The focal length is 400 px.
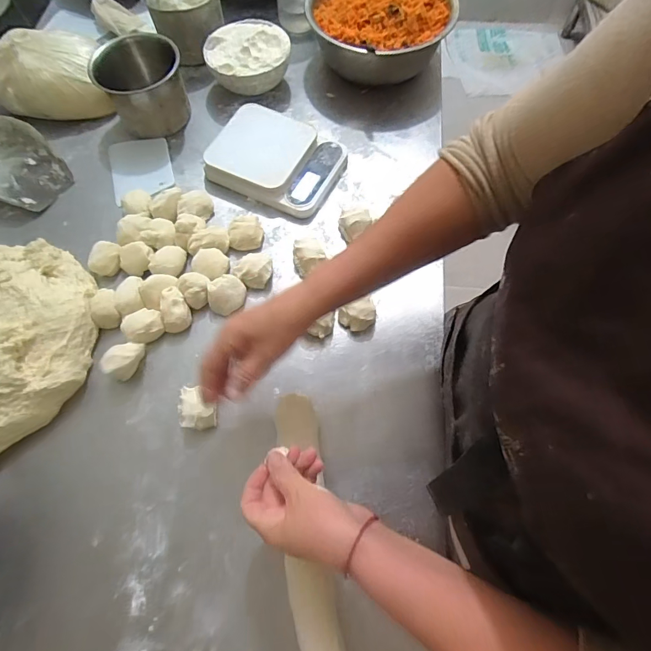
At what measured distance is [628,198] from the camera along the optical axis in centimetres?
18.2

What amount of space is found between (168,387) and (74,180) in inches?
15.90

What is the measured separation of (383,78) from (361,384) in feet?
1.696

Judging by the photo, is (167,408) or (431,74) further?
(431,74)

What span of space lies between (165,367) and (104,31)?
727mm

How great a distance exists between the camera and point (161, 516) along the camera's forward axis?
1.493 feet

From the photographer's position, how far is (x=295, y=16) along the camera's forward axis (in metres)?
0.766

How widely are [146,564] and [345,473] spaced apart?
238 mm

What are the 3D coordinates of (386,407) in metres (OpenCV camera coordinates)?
(0.077, 0.104, 0.506)

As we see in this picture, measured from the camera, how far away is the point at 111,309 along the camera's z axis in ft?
1.729

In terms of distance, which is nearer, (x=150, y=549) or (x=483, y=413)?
(x=483, y=413)

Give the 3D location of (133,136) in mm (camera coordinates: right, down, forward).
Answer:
(-328, -323, 687)

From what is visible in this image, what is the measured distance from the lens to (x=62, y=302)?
1.640 ft

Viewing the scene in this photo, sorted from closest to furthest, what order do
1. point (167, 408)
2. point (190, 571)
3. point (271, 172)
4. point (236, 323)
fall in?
point (236, 323)
point (190, 571)
point (167, 408)
point (271, 172)

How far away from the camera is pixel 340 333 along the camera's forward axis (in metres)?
0.526

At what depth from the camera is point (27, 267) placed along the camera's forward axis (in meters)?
0.527

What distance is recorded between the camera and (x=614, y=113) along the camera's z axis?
0.733 feet

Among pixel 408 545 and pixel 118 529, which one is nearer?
pixel 408 545

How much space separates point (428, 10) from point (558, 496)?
29.72 inches

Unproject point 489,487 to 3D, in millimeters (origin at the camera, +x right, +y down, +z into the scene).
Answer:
(124, 123, 305)

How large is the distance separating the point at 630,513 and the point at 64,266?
0.617m

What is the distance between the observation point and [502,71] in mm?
1776

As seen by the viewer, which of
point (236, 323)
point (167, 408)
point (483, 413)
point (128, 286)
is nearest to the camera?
point (483, 413)
